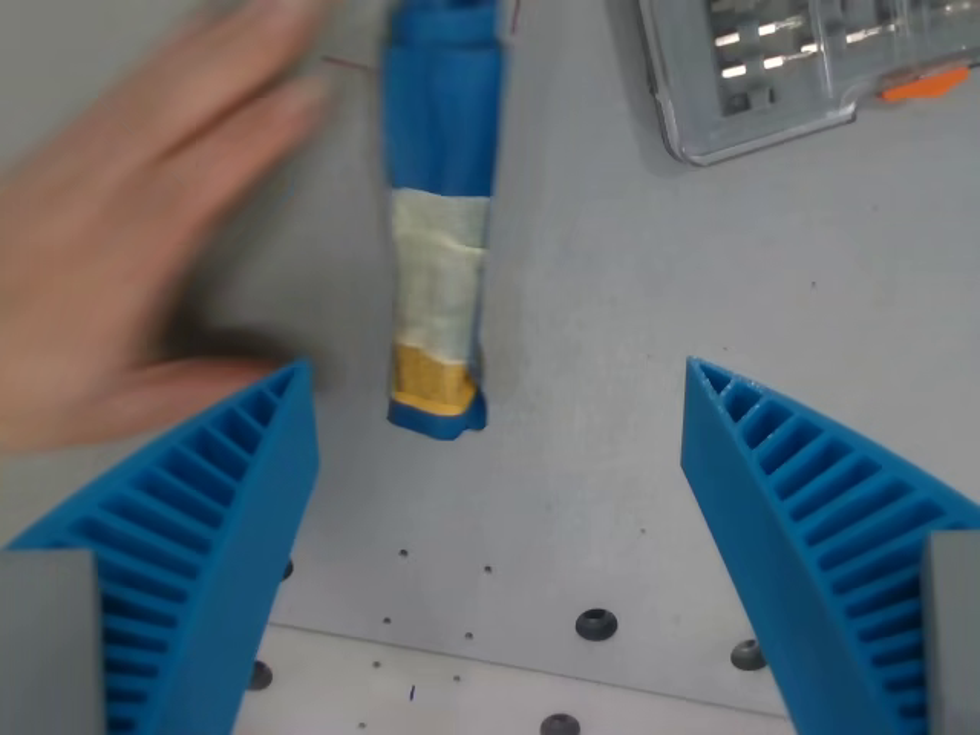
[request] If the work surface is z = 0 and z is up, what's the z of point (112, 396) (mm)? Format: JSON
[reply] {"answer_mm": 63}
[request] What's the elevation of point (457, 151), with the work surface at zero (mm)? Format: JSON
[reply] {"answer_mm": 28}
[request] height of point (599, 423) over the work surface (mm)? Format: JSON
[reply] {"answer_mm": 0}
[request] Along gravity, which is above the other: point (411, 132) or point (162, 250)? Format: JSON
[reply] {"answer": "point (162, 250)"}
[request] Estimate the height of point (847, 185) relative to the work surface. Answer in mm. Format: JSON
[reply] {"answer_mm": 0}
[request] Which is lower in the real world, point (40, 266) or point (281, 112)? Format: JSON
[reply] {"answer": "point (281, 112)"}
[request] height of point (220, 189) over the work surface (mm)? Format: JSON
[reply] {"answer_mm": 43}
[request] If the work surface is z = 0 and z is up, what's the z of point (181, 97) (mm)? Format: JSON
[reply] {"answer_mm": 43}
